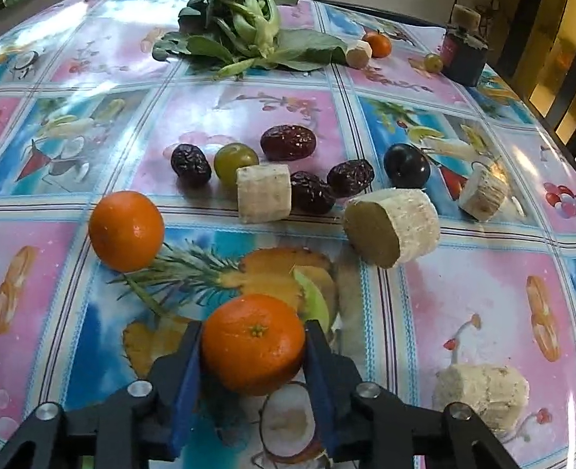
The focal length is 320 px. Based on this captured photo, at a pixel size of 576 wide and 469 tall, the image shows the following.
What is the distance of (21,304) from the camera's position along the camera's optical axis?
10.9 centimetres

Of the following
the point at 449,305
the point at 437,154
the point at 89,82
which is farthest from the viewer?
the point at 89,82

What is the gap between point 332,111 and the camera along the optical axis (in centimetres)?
21.0

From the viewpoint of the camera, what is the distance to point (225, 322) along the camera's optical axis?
3.65 inches

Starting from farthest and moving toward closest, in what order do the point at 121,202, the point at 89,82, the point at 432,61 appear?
the point at 432,61, the point at 89,82, the point at 121,202

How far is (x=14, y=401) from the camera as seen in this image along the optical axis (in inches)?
3.27

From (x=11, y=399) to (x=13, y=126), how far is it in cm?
23.0

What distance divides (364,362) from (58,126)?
0.258 meters

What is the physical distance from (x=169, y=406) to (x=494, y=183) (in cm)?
17.9

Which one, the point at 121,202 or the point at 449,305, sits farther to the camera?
the point at 449,305

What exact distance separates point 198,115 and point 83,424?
19.0 centimetres

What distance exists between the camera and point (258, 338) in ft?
0.294

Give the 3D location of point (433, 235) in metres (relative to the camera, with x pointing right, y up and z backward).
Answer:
(0.062, 0.000, -0.124)

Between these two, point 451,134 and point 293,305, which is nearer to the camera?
point 293,305

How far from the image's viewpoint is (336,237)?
149mm

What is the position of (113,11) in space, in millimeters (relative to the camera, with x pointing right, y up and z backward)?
(-200, 279, -269)

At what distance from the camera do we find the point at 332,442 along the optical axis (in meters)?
0.064

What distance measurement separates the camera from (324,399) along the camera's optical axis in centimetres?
7.6

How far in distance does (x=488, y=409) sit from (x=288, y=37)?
13.54 inches

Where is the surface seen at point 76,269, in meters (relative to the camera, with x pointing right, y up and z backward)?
(-0.099, -0.015, -0.124)

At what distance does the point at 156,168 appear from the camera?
16.4 centimetres

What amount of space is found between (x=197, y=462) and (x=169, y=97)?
22.7cm

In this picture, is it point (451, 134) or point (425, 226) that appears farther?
point (451, 134)
